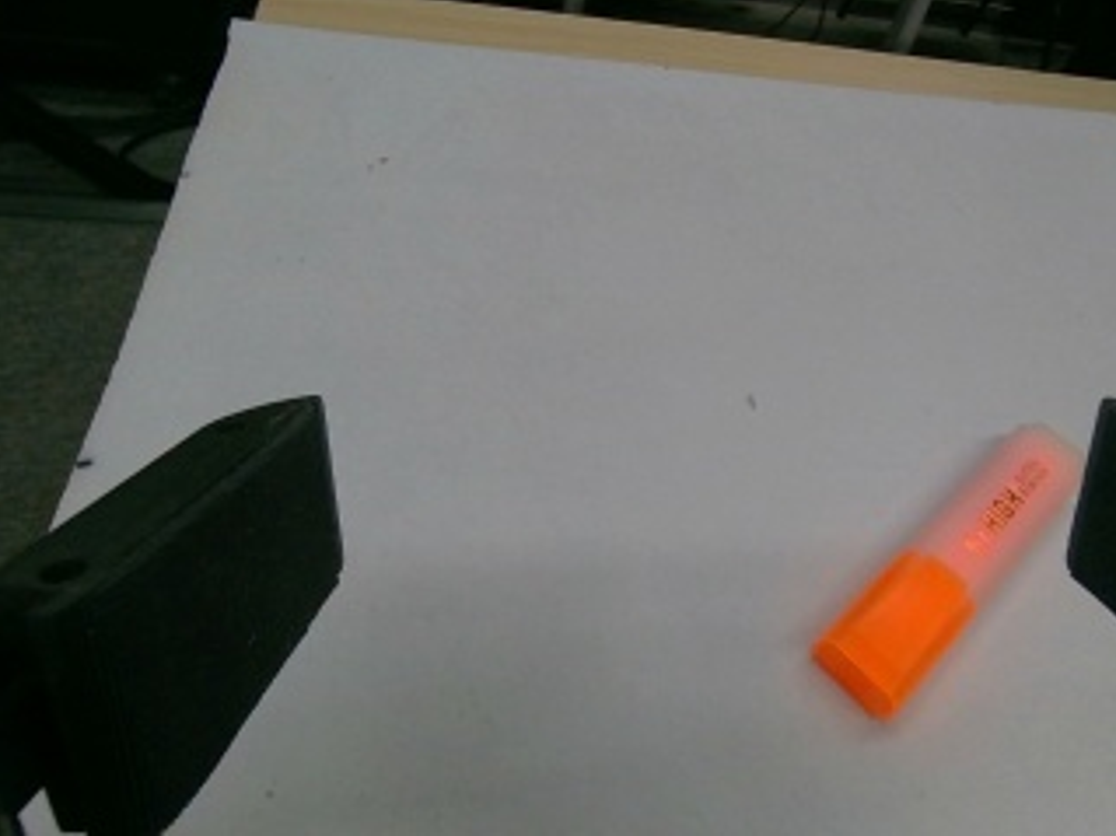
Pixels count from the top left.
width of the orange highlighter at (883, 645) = 2 centimetres.
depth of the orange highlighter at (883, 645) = 19 centimetres.
